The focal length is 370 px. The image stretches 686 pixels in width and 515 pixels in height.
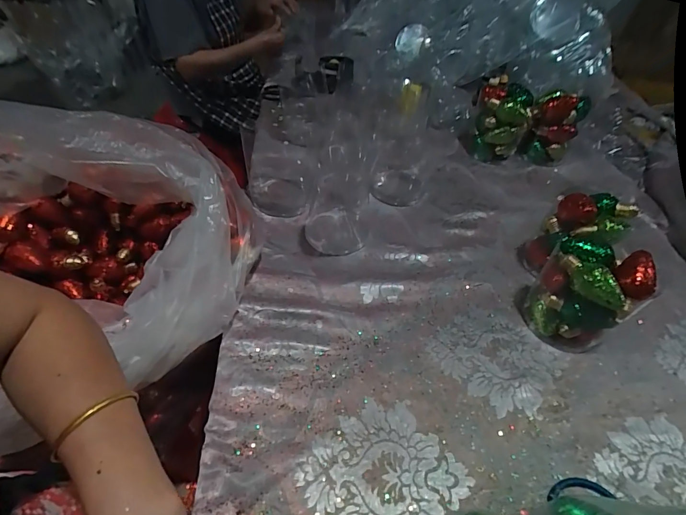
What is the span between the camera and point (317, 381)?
1.770 feet

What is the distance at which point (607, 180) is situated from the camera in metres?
0.840

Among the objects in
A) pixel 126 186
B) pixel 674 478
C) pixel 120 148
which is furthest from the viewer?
pixel 126 186

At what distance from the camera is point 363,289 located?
2.117 ft

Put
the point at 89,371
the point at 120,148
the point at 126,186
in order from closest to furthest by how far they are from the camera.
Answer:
the point at 89,371, the point at 120,148, the point at 126,186

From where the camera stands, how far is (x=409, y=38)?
113.6 centimetres

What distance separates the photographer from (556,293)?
1.801 ft

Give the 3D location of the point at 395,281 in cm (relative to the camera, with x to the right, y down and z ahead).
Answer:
(9.4, 4.3, 65.8)

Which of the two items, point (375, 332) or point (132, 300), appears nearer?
point (132, 300)

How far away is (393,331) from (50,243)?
68.0 centimetres

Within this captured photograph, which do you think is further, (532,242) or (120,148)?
(532,242)

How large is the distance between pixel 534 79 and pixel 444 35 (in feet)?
0.951

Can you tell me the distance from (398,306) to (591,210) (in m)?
0.341

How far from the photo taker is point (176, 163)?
0.588 metres

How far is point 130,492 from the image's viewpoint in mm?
251

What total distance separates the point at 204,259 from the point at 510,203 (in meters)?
0.627

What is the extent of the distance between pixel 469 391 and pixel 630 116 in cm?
94.9

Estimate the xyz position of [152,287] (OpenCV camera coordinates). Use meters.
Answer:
(-0.247, 0.039, 0.482)

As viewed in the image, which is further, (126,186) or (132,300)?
(126,186)

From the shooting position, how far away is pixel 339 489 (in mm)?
453

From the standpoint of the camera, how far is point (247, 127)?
1244 millimetres

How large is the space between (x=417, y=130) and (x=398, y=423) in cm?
68.4

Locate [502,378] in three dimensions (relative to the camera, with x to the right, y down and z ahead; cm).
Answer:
(23.8, 18.0, 55.7)
